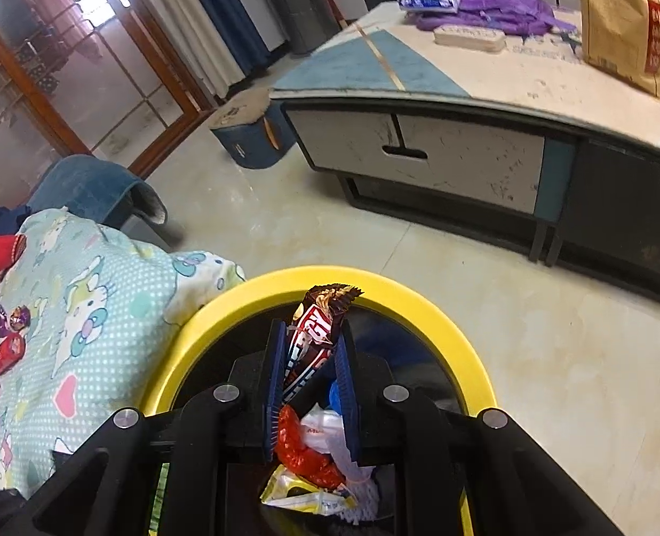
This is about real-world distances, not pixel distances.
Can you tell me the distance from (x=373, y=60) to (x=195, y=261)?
60.2 centimetres

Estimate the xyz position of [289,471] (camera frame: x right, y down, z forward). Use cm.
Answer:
(-4.4, 24.4, 33.5)

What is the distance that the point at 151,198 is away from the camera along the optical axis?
927 mm

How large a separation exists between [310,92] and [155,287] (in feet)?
1.84

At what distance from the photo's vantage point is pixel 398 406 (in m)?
0.07

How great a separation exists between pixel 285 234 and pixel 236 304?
0.78 meters

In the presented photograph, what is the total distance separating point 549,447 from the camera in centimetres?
46.1

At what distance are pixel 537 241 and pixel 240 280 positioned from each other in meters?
0.64

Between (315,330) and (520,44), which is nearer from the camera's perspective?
(315,330)

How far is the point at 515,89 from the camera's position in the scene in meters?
0.41

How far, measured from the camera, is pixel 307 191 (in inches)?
43.23

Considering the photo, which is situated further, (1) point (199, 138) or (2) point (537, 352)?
(1) point (199, 138)

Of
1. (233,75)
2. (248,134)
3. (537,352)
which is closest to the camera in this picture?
(537,352)

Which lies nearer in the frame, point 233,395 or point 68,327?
point 233,395

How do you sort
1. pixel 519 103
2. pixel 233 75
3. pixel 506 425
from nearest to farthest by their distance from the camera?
pixel 506 425
pixel 519 103
pixel 233 75

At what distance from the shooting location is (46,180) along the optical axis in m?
1.07

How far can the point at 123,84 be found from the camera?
1.47 m

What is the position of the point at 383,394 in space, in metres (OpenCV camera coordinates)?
(0.014, 0.032, 0.079)

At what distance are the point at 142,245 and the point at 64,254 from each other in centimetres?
16.4

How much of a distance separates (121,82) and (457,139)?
6.481ft

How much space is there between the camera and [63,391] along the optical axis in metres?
0.18

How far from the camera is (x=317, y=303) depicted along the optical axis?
0.12 metres

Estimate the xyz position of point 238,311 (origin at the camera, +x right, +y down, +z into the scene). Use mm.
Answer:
(-74, 36, 258)
